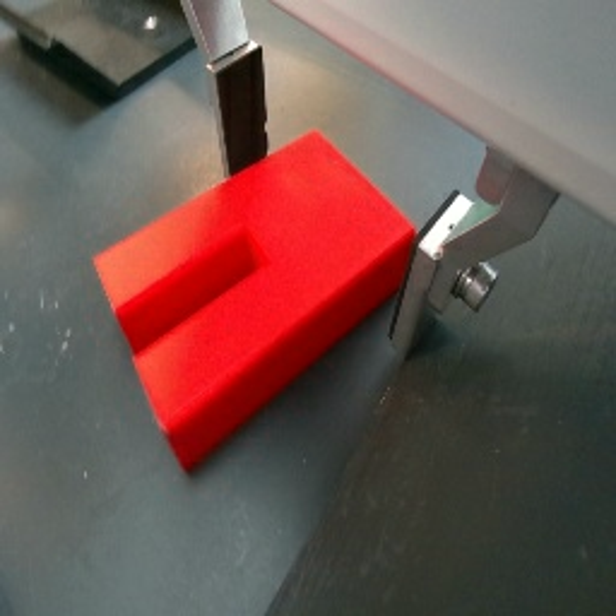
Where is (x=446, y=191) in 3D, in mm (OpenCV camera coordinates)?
(72, -43, 184)

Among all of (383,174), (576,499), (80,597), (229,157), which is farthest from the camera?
(383,174)

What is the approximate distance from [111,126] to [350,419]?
7.31 inches

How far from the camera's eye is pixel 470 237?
10.3 cm

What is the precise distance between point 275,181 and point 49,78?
183mm

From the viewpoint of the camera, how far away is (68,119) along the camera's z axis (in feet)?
0.715

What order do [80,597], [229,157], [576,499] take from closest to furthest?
[576,499] → [80,597] → [229,157]

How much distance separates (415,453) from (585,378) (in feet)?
0.128

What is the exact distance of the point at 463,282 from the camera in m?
0.114

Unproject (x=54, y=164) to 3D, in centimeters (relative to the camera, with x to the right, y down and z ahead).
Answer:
(-13.1, -5.7, 19.8)

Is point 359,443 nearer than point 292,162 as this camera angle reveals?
Yes

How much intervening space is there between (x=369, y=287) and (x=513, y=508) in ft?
0.247

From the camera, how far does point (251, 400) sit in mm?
120

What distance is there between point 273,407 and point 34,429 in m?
0.083

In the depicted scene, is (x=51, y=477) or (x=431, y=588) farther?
(x=51, y=477)

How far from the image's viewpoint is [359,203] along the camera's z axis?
0.513 feet

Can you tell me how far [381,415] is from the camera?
11.7cm

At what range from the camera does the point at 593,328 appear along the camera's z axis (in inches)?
3.29

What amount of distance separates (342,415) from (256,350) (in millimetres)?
37

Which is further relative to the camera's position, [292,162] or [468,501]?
[292,162]

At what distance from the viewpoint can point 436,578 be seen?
70mm

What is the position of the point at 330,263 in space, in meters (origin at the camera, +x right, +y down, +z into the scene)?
(0.011, -0.012, 0.133)

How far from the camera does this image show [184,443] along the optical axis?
0.110 m
